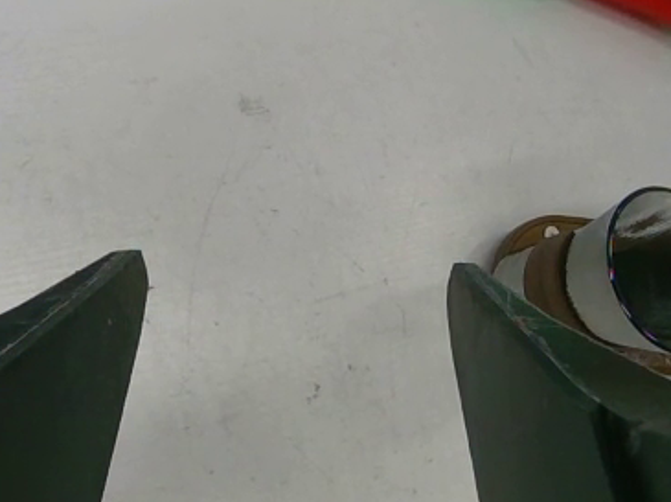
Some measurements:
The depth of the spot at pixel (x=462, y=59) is 50.3 cm.
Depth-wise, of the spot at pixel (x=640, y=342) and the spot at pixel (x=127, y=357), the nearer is the spot at pixel (x=127, y=357).
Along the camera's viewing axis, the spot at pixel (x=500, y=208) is 49.0 cm out.
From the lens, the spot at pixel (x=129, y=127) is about 40.8 cm away.
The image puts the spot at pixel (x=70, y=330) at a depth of 10.9 cm.
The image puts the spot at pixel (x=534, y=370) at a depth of 9.3 cm.
